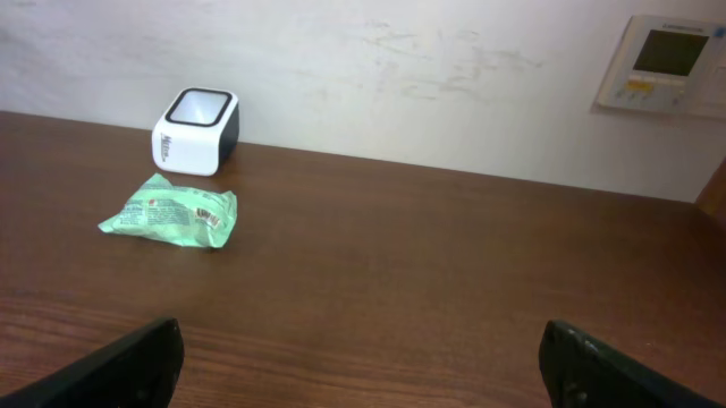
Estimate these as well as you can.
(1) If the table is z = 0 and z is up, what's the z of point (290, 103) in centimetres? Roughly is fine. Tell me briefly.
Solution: Point (290, 103) is 8 cm above the table.
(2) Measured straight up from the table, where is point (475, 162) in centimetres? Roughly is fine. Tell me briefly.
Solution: Point (475, 162) is 2 cm above the table.
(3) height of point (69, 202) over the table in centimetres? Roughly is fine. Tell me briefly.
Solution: Point (69, 202) is 0 cm above the table.
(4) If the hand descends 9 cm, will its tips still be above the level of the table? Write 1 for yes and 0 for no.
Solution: 1
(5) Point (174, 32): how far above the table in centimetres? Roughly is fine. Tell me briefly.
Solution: Relative to the table, the height of point (174, 32) is 16 cm.
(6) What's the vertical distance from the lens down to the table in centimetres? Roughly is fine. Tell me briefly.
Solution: The camera is 25 cm above the table.
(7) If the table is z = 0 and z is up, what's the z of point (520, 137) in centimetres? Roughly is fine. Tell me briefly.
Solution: Point (520, 137) is 7 cm above the table.
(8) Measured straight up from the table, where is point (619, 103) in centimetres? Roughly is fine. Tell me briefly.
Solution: Measured up from the table, point (619, 103) is at 15 cm.
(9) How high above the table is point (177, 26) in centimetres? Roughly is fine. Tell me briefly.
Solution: Measured up from the table, point (177, 26) is at 17 cm.
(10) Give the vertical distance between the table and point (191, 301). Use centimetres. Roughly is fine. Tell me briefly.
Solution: Measured up from the table, point (191, 301) is at 0 cm.
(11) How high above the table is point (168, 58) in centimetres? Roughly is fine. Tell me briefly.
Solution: Relative to the table, the height of point (168, 58) is 12 cm.
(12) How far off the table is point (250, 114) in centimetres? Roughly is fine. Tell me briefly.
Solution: Relative to the table, the height of point (250, 114) is 5 cm.
